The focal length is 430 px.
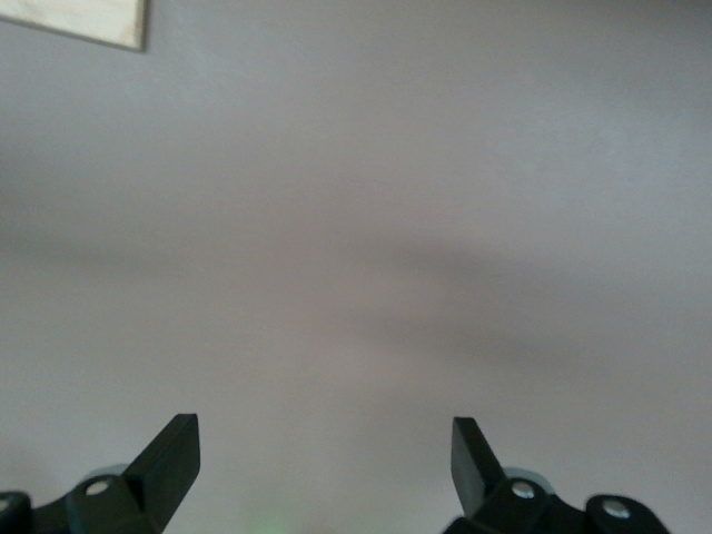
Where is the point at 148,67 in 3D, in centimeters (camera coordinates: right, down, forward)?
(-22.0, -21.1, 44.7)

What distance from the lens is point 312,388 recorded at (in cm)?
56.2

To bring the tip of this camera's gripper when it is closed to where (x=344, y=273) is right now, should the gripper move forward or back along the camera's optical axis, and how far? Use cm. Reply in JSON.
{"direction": "forward", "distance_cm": 35.7}

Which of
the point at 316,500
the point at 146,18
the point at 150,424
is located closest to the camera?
the point at 146,18

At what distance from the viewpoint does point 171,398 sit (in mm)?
556

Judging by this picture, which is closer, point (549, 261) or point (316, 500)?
point (549, 261)

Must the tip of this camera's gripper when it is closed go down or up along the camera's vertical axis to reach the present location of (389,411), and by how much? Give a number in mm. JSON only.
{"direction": "down", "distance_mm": 131}

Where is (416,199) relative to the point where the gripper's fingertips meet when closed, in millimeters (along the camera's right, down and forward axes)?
(78, -140, 336)

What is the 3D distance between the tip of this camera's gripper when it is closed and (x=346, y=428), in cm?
44.7

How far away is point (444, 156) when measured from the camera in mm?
487

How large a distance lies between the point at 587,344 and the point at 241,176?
48.5cm

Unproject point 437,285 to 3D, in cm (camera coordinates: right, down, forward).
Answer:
(9.7, 2.0, 53.0)

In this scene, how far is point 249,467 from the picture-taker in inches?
23.31

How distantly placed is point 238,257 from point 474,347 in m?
0.317

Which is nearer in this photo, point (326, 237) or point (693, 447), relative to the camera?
point (326, 237)

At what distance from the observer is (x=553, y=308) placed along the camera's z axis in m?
0.548

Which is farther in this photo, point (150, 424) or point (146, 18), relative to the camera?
point (150, 424)

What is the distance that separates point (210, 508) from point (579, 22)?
767 millimetres

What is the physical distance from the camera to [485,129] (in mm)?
481

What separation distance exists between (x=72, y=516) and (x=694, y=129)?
64.0 cm

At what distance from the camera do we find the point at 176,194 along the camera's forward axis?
484mm

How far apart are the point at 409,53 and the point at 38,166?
42.3 cm

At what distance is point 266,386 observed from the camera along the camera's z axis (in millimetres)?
558

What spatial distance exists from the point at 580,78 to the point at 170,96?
0.446 meters

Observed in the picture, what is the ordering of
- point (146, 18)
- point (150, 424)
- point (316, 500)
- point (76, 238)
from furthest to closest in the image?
point (316, 500) > point (150, 424) > point (76, 238) > point (146, 18)

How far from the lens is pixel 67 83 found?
447mm

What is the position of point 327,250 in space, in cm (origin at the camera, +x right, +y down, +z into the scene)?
(-3.7, -2.1, 51.2)
